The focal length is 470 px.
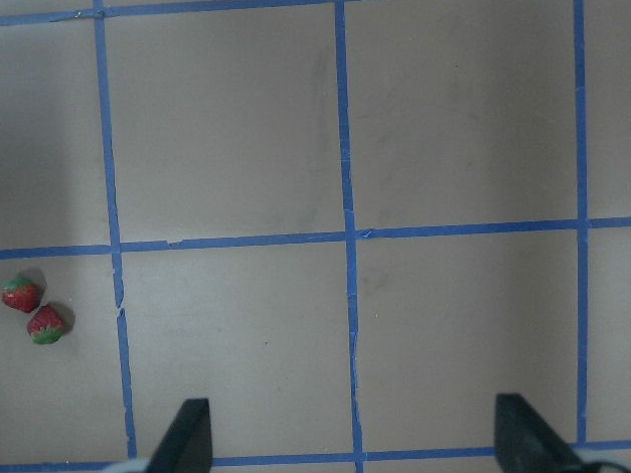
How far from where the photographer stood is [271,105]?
472 mm

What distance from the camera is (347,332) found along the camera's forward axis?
48.8 cm

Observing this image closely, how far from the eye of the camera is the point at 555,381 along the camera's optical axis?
0.489 meters

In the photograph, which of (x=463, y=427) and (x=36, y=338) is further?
(x=463, y=427)

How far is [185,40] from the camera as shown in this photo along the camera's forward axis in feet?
1.535

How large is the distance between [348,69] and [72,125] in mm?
285

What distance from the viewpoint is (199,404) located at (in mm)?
142

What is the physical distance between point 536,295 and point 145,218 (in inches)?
16.21

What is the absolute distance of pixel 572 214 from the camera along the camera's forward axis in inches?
18.72

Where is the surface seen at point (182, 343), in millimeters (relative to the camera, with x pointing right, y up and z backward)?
(-140, -113, -491)

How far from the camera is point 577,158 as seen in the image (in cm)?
47.1

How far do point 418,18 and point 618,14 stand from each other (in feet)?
0.647

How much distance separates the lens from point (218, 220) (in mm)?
481

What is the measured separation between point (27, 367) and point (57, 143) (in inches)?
9.46

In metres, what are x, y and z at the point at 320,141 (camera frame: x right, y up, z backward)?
(0.005, 0.096, -0.474)

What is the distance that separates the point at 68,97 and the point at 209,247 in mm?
208

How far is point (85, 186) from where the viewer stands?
48.0cm

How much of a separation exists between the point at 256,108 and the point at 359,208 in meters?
0.146

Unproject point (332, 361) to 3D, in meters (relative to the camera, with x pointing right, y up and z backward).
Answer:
(0.018, -0.132, -0.491)
